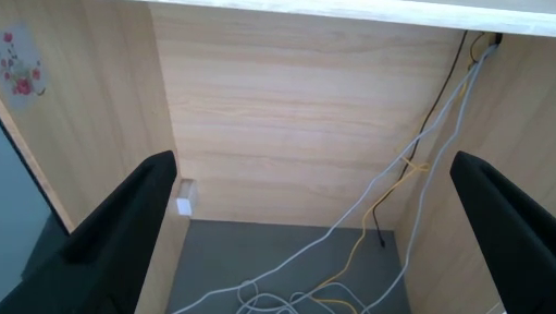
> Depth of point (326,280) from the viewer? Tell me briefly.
The range from the camera to point (326,280) is 1138 mm.
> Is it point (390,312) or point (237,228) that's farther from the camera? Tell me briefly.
Measured from the camera, the farther of point (390,312) and point (237,228) is point (237,228).
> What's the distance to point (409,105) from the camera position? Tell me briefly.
Measured from the camera, point (409,105) is 948 mm away.
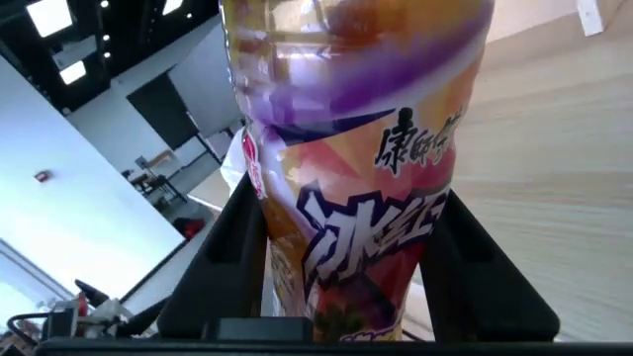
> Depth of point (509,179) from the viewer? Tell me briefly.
The range from the camera to point (509,179) is 297 mm.
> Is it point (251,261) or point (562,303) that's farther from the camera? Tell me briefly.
Measured from the camera, the farther of point (251,261) and point (562,303) is point (562,303).
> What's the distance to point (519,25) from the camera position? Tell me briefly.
Measured from the camera, point (519,25) is 545 mm away.
